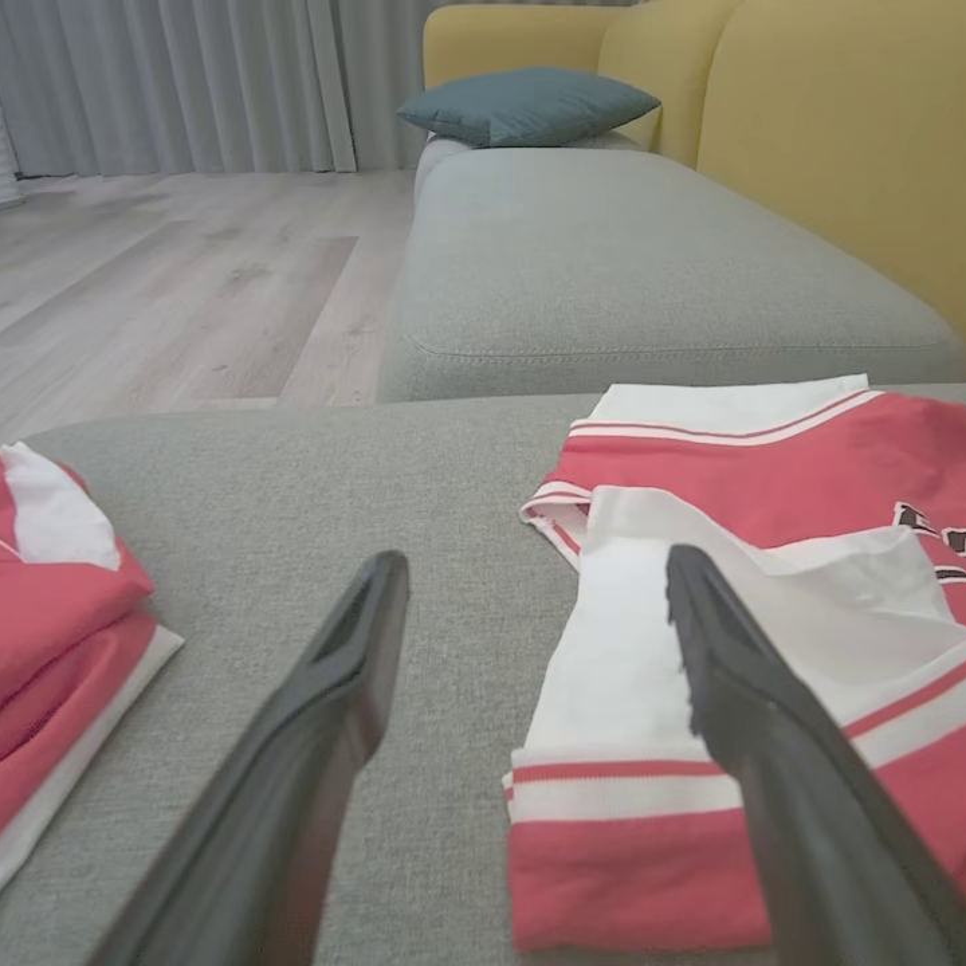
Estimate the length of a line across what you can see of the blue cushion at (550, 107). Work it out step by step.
Actual span: about 65.1 cm
Opposite edges: (399, 110), (659, 105)
Span in the image = sqrt((659 - 399)^2 + (110 - 105)^2) = 260 px
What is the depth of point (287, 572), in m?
0.257
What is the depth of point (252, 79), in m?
3.057
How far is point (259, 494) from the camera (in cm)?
30.6
